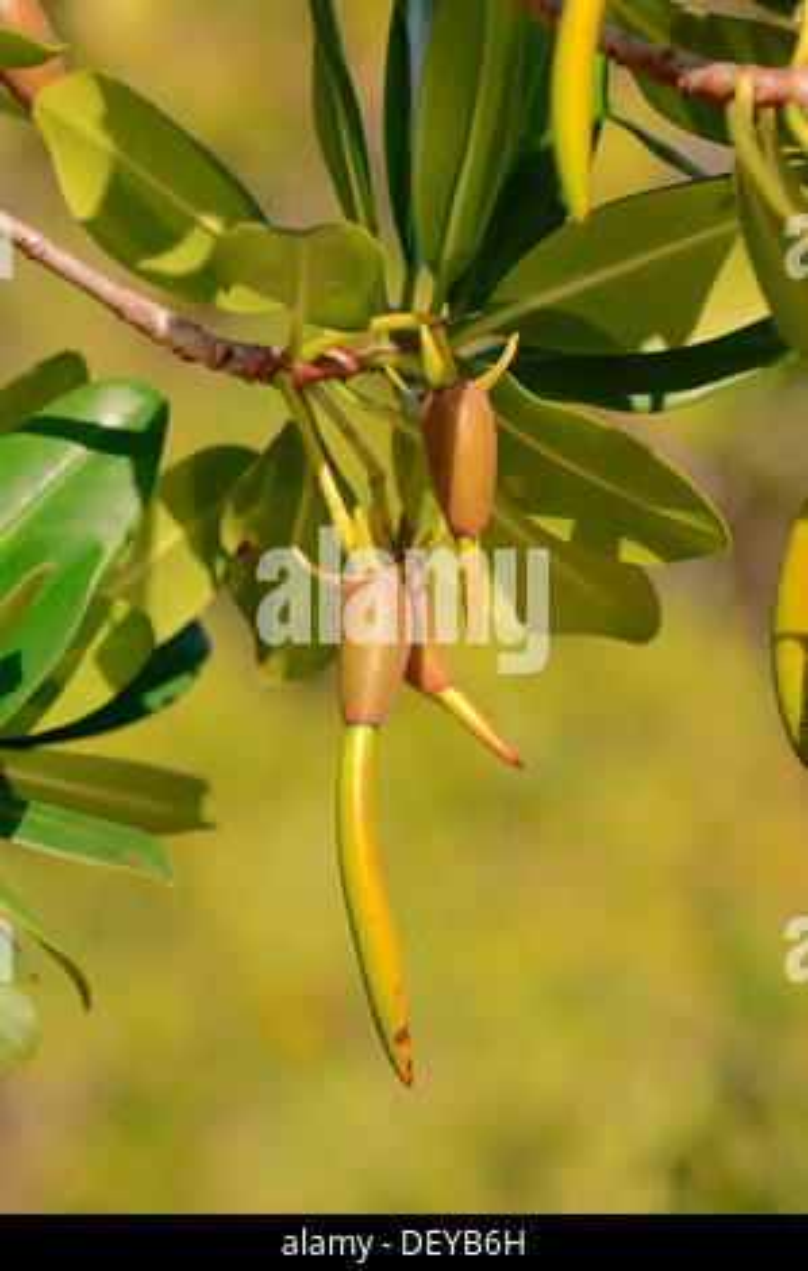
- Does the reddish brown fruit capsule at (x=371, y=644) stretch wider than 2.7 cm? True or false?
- false
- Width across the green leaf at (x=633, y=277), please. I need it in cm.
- I'd put it at 3.2 cm.
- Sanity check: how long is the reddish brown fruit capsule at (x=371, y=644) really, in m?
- It comes to about 0.030 m.
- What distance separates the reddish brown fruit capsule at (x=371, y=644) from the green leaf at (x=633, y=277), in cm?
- Somewhere around 10.1 cm.
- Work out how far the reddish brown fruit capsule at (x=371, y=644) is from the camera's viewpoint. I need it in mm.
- Roughly 459 mm.
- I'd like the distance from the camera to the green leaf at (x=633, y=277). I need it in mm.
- About 496 mm.
